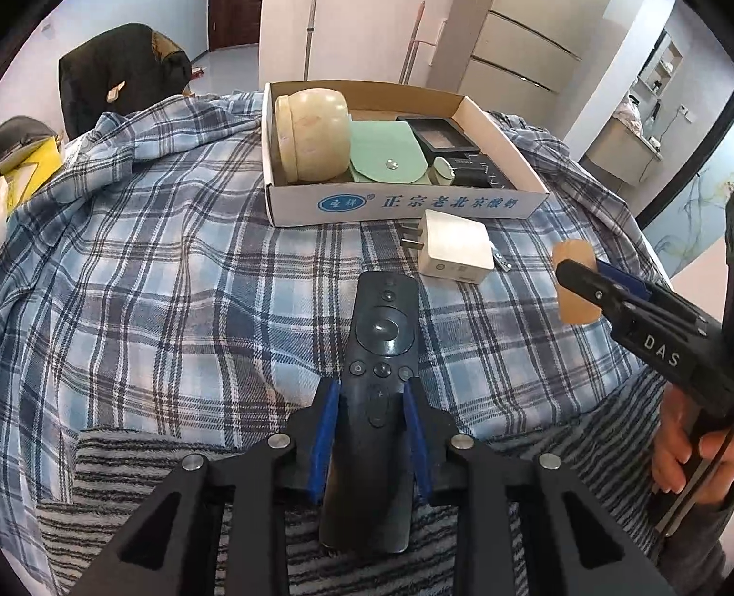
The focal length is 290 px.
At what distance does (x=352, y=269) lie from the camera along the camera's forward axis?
0.185 metres

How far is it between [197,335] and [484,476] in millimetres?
152

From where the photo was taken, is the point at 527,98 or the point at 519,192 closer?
the point at 519,192

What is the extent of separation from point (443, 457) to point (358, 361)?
0.061 m

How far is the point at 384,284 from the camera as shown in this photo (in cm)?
15.2

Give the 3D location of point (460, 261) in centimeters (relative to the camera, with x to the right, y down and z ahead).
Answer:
(6.0, -2.4, 18.0)

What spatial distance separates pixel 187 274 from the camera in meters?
0.160

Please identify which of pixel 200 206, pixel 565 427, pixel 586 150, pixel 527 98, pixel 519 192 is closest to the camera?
pixel 565 427

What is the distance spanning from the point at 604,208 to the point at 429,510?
1.270 ft

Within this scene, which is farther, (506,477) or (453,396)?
(453,396)

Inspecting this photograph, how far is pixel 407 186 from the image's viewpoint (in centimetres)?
18.1

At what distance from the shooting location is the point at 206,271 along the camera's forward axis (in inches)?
6.06

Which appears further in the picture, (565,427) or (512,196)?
(512,196)

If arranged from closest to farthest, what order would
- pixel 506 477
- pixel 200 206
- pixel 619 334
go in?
pixel 506 477, pixel 619 334, pixel 200 206

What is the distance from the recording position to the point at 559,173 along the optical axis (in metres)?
0.287

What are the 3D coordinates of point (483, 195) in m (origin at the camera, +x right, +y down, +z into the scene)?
(0.090, -0.080, 0.205)

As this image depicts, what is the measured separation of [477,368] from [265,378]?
123 mm

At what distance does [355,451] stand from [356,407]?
0.019 meters

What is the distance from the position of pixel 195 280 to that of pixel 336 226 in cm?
10.3

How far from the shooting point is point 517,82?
36.16 inches

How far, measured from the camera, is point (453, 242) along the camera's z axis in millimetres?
187

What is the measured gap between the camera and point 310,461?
73mm

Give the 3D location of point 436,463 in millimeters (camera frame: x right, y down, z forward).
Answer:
(20, 47, 72)
